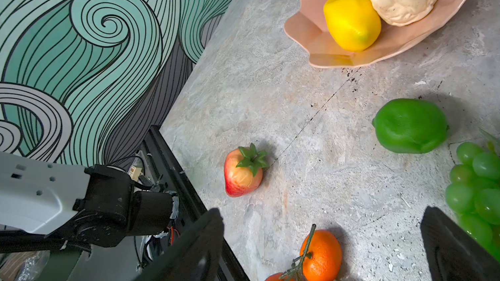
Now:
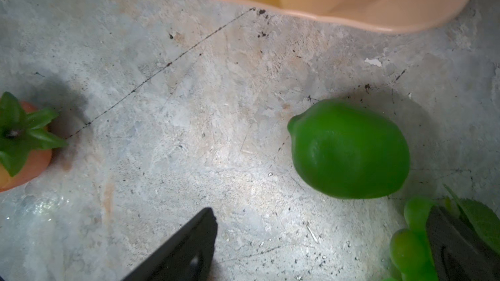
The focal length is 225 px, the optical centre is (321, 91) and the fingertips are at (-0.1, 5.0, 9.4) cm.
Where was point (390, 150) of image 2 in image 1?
[427, 111]
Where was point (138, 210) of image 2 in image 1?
[300, 203]
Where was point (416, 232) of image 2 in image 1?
[467, 164]
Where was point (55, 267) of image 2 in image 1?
[259, 246]
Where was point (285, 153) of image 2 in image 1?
[377, 150]
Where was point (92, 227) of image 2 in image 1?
[277, 218]
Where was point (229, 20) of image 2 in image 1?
[337, 89]
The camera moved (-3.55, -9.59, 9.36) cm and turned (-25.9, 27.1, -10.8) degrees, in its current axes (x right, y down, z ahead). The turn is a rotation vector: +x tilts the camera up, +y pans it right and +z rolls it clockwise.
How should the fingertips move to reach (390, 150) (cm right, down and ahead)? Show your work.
In image 1: (427, 111)
Lens distortion: small
With the camera's turn undone = (427, 111) rotated by (25.9, -27.1, 10.8) degrees = (319, 17)
Parallax in y = 17 - 150 = -133 px
Pixels from centre = 17 - 91 = -74 px
Depth = (focal length · move down - pixels from centre · move ahead) / parallax = (225 · (-9.59) - (-74) · 9.36) / (-133) = (-2157.75 - (-692.64)) / (-133) = -1465.11 / (-133) = 11.0 cm
Right of the camera ≈ 3.4 cm
Down from the camera ≈ 2.7 cm
From the fingertips = (right, down, depth) - fingertips = (3.4, 2.7, 11.0) - (-0.1, 5.0, 9.4) = (3.5, -2.3, 1.6) cm
Between the fingers? no
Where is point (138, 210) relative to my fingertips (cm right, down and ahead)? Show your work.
In image 1: (300, 203)
Lens distortion: small
With the camera's turn undone = (300, 203) rotated by (25.9, -27.1, 10.8) degrees = (173, 84)
Parallax in y = 84 - 210 = -126 px
Pixels from centre = 84 - 91 = -7 px
Depth = (focal length · move down - pixels from centre · move ahead) / parallax = (225 · (-9.59) - (-7) · 9.36) / (-126) = (-2157.75 - (-65.52)) / (-126) = -2092.23 / (-126) = 16.6 cm
Right of the camera ≈ -13.6 cm
Down from the camera ≈ 8.2 cm
From the fingertips = (right, down, depth) - fingertips = (-13.6, 8.2, 16.6) - (-0.1, 5.0, 9.4) = (-13.5, 3.2, 7.2) cm
Between the fingers? no
